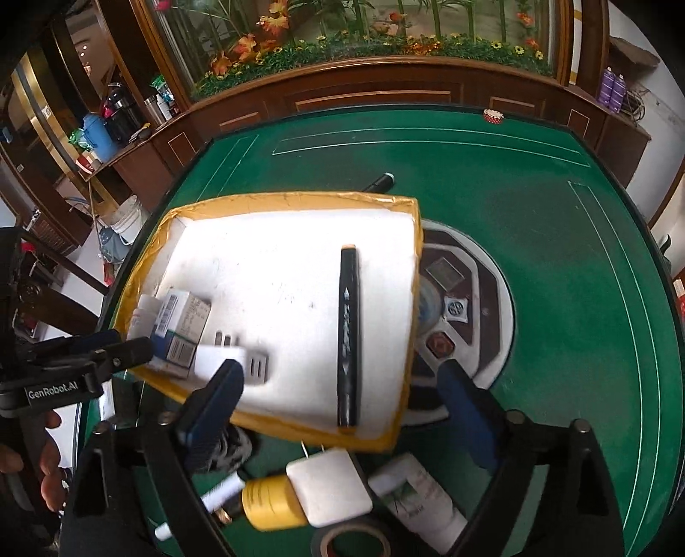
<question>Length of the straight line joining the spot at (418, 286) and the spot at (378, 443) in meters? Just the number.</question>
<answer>0.096</answer>
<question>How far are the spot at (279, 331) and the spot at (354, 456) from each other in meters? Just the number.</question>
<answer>0.115</answer>
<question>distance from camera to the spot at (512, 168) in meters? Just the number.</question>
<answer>0.277</answer>
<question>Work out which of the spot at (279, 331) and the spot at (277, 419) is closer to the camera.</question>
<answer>spot at (277, 419)</answer>
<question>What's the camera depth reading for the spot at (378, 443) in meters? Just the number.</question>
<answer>0.128</answer>
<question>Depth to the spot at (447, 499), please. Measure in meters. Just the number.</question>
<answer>0.112</answer>
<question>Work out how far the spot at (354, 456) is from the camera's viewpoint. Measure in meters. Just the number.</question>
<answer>0.148</answer>
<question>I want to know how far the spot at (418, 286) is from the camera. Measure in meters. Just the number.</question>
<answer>0.155</answer>
